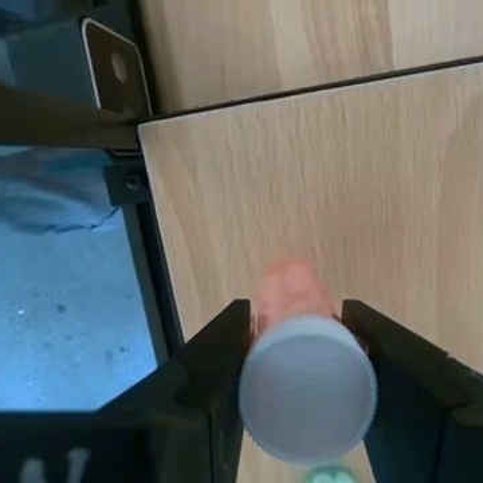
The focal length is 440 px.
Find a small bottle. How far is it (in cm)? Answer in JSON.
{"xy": [309, 376], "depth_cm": 7.5}
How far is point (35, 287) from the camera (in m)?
0.94
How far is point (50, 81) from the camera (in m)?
0.13
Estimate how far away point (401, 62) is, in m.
0.17
